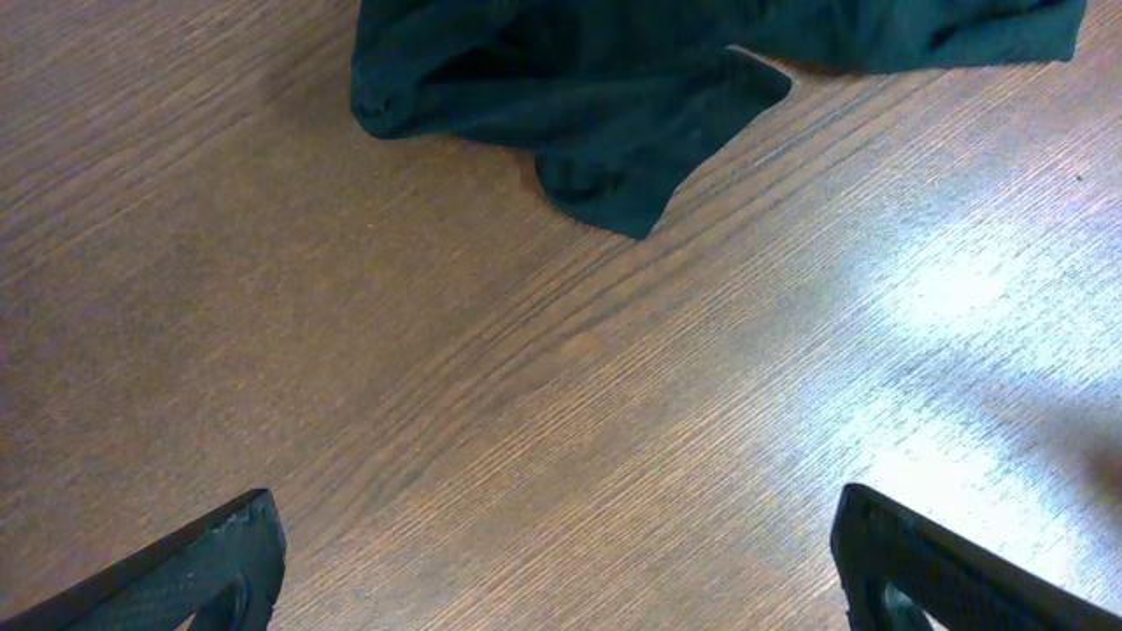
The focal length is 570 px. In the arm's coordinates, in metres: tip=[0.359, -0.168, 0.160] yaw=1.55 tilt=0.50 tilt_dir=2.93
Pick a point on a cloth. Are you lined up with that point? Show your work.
Cloth: at (605, 85)
Spot straight below the gripper: (524, 402)
Offset right in the image ≈ 0.037 m
Offset up in the image ≈ 0.150 m
Image right, in the arm's axes = (cos(yaw), sin(yaw)) = (cos(1.55), sin(1.55)) = (0.021, 1.000)
Image up, in the arm's axes = (-sin(yaw), cos(yaw)) = (-1.000, 0.021)
Move = offset right × image right + offset up × image up = 0.037 × (0.021, 1.000) + 0.150 × (-1.000, 0.021) = (-0.149, 0.040) m
New position = tip + move = (0.359, -0.168) + (-0.149, 0.040) = (0.210, -0.128) m
Distance to move = √((-0.149)² + 0.040²) = 0.154 m
Lined up (within 0.02 m)? 0.154 ≥ 0.02, so no
